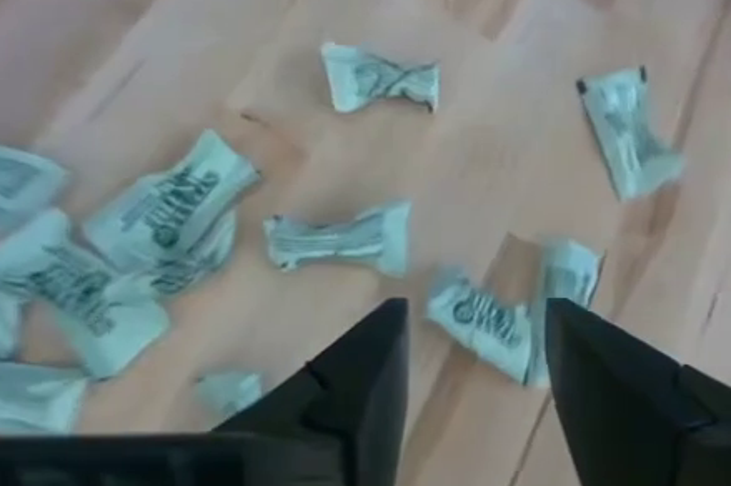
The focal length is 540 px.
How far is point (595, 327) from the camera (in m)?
0.092
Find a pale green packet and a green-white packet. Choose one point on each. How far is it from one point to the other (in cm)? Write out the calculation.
Pale green packet: at (368, 79), depth ≈ 22.6 cm
Green-white packet: at (2, 182), depth ≈ 19.1 cm
Gap across the image ≈ 13.5 cm
Depth gap = 22.6 − 19.1 = 3.5 cm
Distance = √(gap across the image² + depth gap²) = √(13.5² + 3.5²) = 13.9 cm
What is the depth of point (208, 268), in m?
0.200
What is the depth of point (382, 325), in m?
0.091
